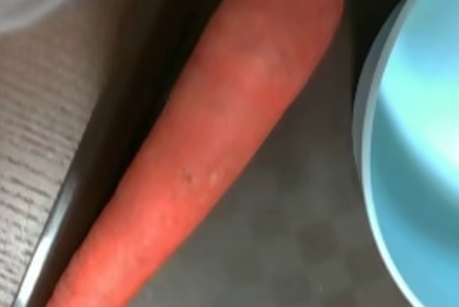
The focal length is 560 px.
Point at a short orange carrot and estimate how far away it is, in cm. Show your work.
Location: (264, 42)
Edge pixels: (145, 143), (222, 192)
Apparent size = √((222 − 145)² + (192 − 143)²) = 91 px
Physical size ≈ 2.4 cm
Distance = focal length × physical size ÷ apparent size = 560 × 2.4 ÷ 91 = 14.8 cm
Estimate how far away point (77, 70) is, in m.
0.168
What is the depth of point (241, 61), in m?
0.138
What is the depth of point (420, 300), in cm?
14.1
